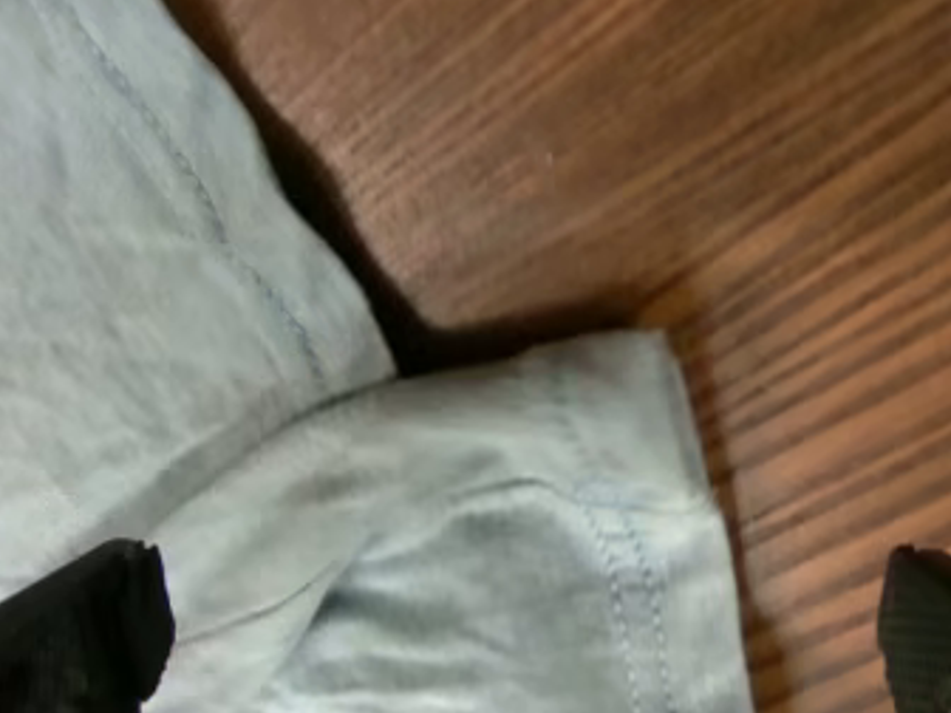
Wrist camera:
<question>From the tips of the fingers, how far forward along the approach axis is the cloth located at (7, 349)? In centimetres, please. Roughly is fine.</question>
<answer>7</answer>
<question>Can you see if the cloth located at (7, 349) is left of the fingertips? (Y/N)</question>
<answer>Y</answer>
